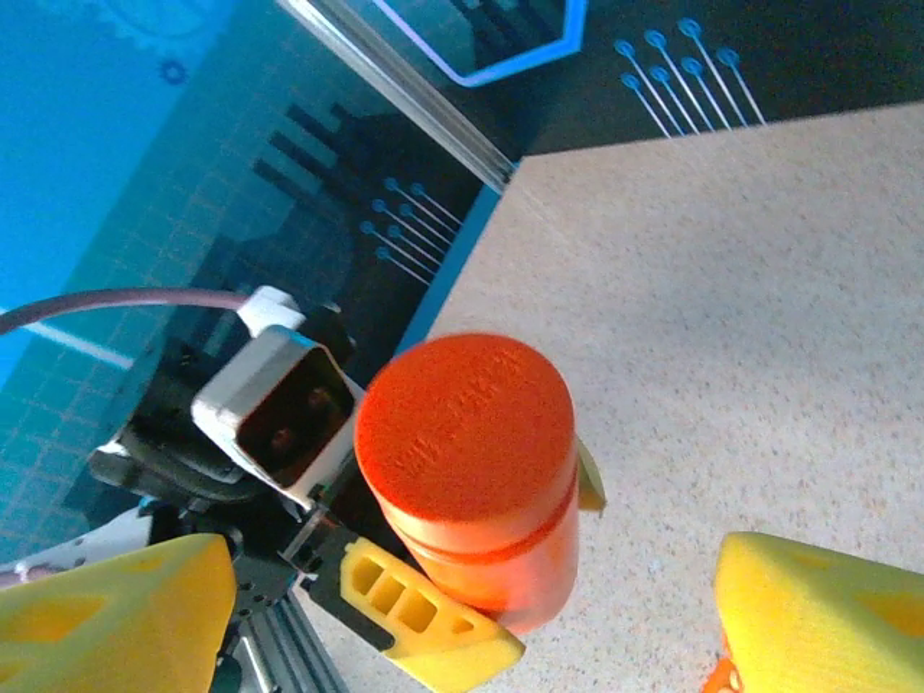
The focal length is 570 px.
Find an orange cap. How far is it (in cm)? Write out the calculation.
Position in the image: (467, 419)
Opposite edges: (355, 448), (573, 440)
Apparent size = √((573 - 355)² + (448 - 440)²) = 218 px
Actual size ≈ 4.8 cm
Depth = focal length × actual size / apparent size = 570 × 4.8 / 218 = 12.6 cm
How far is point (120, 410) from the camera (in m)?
0.24
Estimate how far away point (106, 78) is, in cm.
61.7
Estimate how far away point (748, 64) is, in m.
0.49
